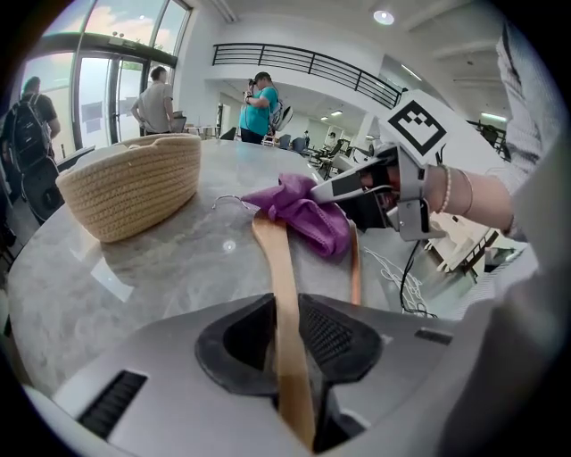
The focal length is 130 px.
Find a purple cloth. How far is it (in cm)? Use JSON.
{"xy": [322, 224], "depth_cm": 16.6}
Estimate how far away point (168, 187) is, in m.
0.130
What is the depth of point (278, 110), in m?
1.533
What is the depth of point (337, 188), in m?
0.161
